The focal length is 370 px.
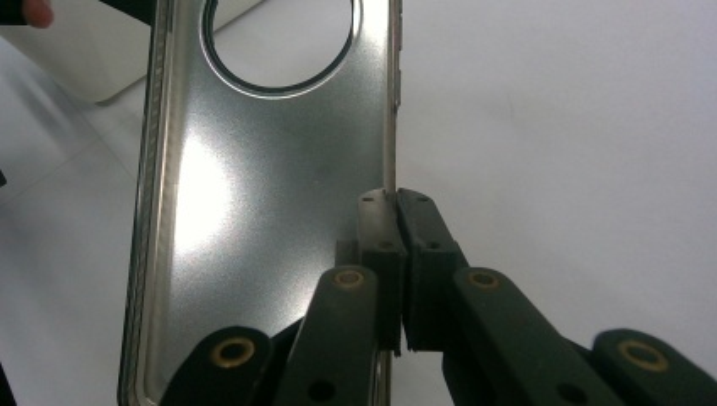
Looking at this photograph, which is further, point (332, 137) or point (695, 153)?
point (695, 153)

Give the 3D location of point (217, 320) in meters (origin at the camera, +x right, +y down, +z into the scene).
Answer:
(-0.037, 0.031, 0.097)

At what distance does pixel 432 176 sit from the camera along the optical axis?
21.7 centimetres

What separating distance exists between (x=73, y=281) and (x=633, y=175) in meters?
0.325

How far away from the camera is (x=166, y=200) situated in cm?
9.9

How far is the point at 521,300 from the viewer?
63 mm

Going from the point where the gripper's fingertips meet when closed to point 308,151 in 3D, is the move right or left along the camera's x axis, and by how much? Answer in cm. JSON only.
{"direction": "left", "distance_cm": 2.2}

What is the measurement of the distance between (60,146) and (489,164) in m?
0.301

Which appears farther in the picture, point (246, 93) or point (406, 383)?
point (406, 383)

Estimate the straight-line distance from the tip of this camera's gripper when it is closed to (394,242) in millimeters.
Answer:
36

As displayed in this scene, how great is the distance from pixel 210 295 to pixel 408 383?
111mm

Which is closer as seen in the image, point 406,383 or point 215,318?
point 215,318

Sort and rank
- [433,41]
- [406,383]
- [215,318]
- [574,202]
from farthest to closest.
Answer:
[433,41]
[574,202]
[406,383]
[215,318]

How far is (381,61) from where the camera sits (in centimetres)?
10.2

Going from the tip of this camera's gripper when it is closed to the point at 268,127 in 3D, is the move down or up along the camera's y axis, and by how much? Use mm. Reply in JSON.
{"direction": "up", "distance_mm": 27}

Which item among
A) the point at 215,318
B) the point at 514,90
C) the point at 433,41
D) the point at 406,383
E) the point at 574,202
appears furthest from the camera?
the point at 433,41

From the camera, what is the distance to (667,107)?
0.219 m

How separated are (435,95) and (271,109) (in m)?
0.168

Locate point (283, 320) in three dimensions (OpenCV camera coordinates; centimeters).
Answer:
(-2.0, 3.1, 9.6)

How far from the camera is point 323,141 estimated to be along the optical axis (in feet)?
0.330

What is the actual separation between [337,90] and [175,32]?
5.0 centimetres

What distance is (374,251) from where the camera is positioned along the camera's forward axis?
0.242ft

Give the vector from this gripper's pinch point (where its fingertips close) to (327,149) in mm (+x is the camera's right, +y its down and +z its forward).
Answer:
(-17, -21, -12)

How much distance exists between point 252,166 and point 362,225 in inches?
1.51

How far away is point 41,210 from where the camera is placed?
241mm

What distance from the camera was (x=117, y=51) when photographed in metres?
0.257

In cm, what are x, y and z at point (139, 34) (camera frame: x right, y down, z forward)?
(-15.5, -11.9, 25.9)
